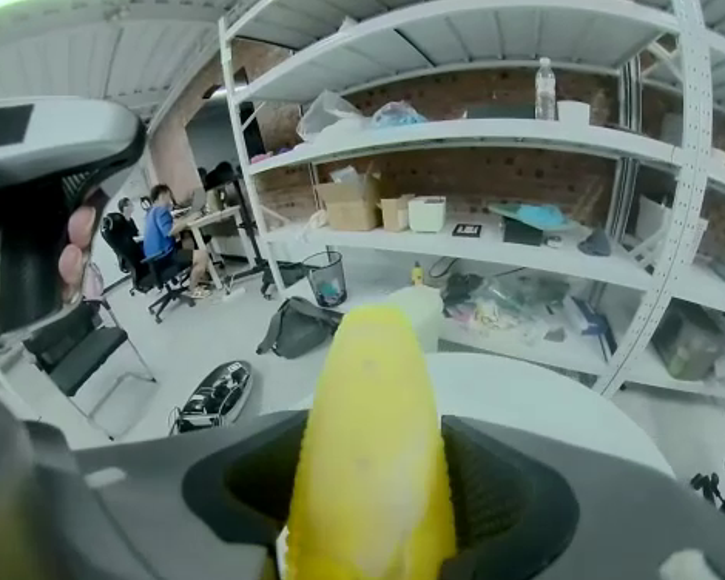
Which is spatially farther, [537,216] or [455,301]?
[455,301]

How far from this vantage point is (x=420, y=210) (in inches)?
34.59

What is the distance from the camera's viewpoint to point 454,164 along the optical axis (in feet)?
3.783

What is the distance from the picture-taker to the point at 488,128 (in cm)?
55.3

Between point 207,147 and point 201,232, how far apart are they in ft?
4.245

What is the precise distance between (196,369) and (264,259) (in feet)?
4.551

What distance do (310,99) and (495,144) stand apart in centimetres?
118.2

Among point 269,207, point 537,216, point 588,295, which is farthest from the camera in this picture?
point 269,207

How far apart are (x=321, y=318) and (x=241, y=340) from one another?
61.5 cm

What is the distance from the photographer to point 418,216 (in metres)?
0.896

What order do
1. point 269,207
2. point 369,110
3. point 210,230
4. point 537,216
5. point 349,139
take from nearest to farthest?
point 537,216
point 349,139
point 369,110
point 269,207
point 210,230

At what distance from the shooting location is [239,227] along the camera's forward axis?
1.971 meters

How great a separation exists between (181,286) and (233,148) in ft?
5.622

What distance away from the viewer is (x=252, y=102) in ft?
3.818

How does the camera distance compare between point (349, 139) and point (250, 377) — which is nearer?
point (349, 139)

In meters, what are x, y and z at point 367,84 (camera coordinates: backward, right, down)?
(-1.102, 0.015, -1.191)

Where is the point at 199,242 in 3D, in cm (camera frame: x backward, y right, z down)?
(-201.5, -158.1, -46.4)

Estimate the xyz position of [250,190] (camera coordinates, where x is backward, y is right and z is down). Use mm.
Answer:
(-1259, -660, -586)

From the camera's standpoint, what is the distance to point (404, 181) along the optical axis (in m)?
1.367

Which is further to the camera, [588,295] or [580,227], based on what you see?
[588,295]

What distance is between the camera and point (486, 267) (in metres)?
1.251

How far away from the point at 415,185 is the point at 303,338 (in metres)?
1.111

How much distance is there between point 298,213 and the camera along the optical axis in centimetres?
198.3
